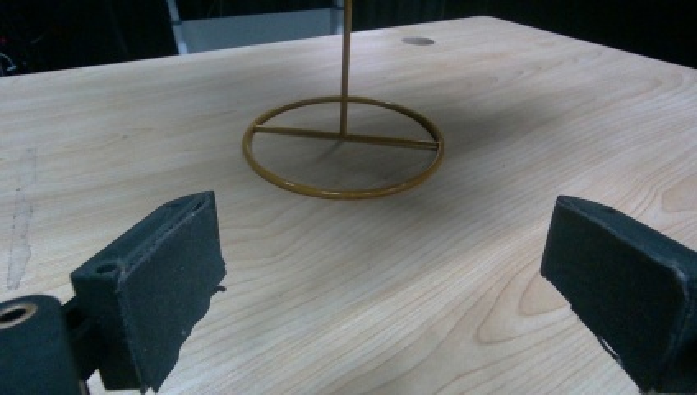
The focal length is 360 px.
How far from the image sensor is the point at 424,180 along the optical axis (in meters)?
0.248

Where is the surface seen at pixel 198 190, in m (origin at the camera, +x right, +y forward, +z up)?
(-0.099, 0.235, 0.005)

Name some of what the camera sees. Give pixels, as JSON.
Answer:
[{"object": "brass wire hat stand", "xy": [344, 144]}]

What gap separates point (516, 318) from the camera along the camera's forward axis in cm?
16.0

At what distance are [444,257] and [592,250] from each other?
0.376 feet

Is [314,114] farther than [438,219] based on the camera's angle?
Yes

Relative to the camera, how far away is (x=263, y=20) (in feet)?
5.324

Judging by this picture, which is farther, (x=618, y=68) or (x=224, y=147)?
(x=618, y=68)

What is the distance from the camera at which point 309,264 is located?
18.5cm

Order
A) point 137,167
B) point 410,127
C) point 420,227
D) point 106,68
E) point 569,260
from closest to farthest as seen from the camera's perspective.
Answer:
1. point 569,260
2. point 420,227
3. point 137,167
4. point 410,127
5. point 106,68

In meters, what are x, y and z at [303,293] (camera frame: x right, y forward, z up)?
(-0.022, 0.170, -0.046)

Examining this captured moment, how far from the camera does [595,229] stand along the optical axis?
0.076 metres

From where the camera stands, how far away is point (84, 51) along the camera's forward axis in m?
1.430

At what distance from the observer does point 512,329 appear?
0.156 m

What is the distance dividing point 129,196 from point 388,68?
324 mm

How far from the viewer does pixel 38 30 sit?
4.648ft

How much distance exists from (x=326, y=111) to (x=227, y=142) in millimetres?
98

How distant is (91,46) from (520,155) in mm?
1712
